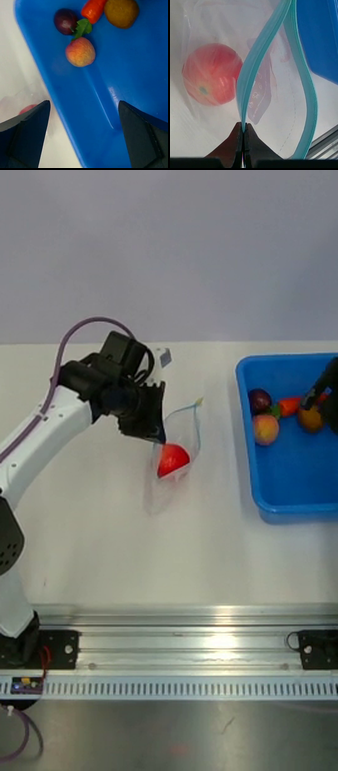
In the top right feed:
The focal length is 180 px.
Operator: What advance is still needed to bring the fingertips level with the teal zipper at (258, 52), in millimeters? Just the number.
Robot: 23
